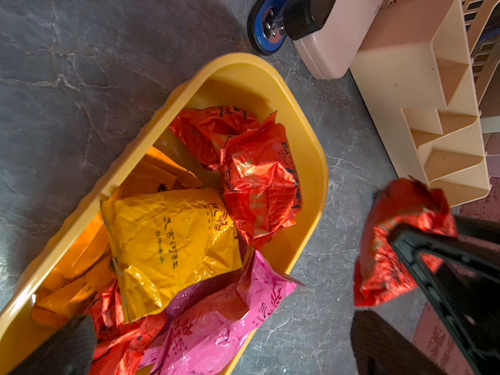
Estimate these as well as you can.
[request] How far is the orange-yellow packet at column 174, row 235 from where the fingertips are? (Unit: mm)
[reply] ~63 millimetres.
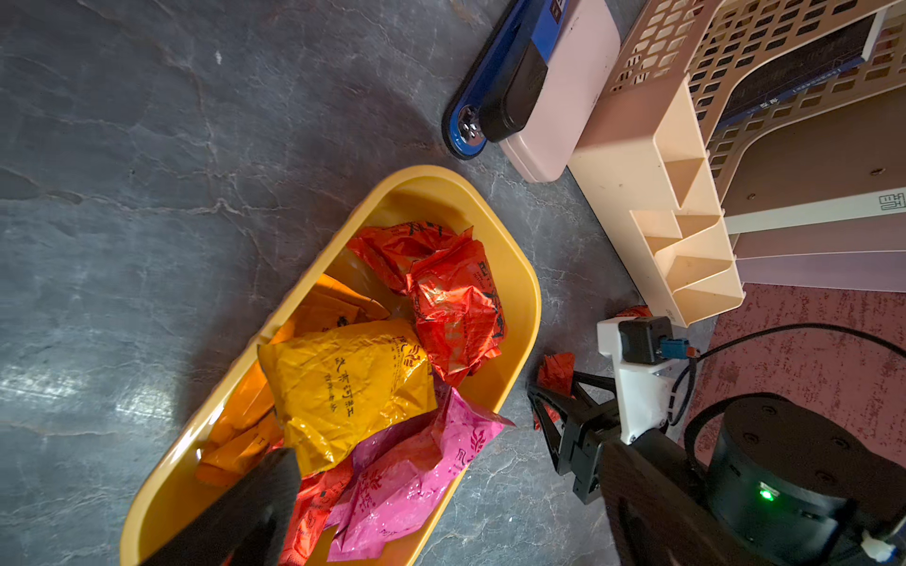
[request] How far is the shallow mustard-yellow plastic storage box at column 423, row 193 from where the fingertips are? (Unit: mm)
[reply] ~154 millimetres.
